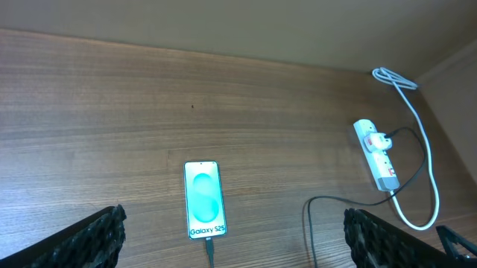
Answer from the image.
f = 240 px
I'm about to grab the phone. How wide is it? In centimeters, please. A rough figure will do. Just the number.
7

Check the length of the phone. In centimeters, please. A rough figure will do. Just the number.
14

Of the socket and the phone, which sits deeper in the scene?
socket

